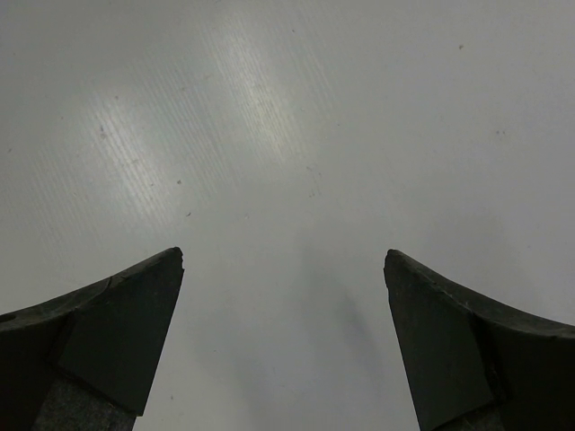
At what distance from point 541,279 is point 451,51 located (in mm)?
217

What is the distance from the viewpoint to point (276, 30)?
0.30 meters

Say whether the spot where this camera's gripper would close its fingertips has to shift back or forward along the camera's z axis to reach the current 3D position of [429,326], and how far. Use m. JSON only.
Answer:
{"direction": "back", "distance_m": 0.050}

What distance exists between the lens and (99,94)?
292 mm

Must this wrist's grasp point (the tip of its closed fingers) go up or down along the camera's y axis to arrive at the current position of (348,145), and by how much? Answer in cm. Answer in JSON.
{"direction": "up", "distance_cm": 7.6}

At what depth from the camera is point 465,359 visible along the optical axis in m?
0.08

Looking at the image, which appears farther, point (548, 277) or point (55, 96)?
point (548, 277)

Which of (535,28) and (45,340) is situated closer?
(45,340)

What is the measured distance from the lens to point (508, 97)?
307 mm

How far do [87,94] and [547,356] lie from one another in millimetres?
341

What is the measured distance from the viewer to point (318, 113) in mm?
300

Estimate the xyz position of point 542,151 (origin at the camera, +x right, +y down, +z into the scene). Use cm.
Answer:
(21.9, -5.5, 30.9)

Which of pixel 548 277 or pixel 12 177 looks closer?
pixel 12 177

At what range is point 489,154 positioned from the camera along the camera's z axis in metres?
0.31

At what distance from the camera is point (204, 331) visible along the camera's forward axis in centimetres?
29.9

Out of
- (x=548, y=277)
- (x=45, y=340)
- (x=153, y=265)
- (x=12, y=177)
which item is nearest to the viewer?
(x=45, y=340)

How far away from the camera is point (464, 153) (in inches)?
12.06

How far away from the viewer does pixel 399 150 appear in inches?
11.95

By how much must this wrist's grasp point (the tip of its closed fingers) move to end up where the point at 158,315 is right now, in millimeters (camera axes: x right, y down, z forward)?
(-43, 18, -24)

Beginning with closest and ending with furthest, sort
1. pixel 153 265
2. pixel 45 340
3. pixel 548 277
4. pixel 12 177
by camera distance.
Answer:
pixel 45 340, pixel 153 265, pixel 12 177, pixel 548 277

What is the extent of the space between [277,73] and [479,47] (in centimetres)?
17.8

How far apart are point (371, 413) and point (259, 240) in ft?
0.60

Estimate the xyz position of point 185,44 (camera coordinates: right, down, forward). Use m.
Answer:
(-0.092, -0.142, 0.294)

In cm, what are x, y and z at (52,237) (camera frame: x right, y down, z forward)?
(-20.3, 2.0, 29.2)

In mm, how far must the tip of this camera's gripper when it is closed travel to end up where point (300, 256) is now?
154

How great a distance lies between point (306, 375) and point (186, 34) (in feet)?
1.01

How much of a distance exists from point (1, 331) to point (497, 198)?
0.34 meters
